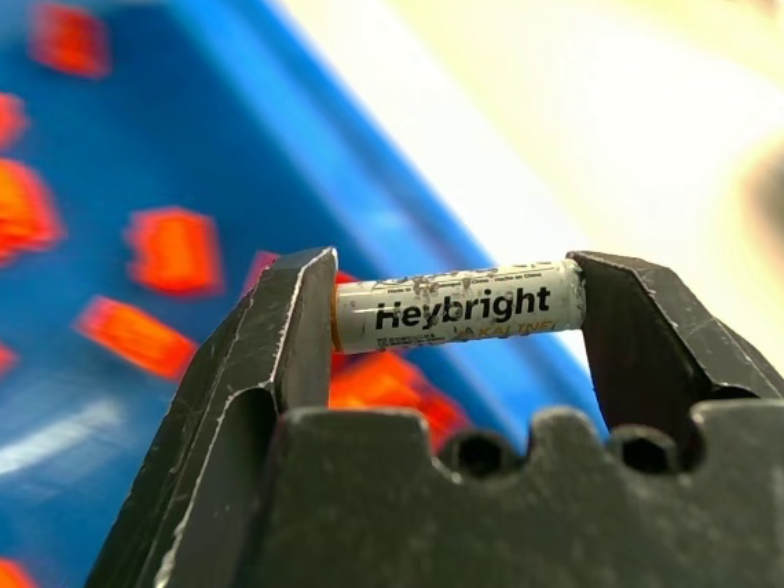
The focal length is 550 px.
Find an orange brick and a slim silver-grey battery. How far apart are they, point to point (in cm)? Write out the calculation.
Orange brick: at (132, 333), depth ≈ 19.7 cm
Slim silver-grey battery: at (455, 306), depth ≈ 10.0 cm
Gap in the image plane ≈ 11.2 cm
Depth gap = 19.7 - 10.0 = 9.7 cm
Distance = √(gap in the image plane² + depth gap²) = √(11.2² + 9.7²) = 14.8 cm
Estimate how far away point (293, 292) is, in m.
0.080
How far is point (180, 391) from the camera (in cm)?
6.4
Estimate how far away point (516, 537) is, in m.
0.047
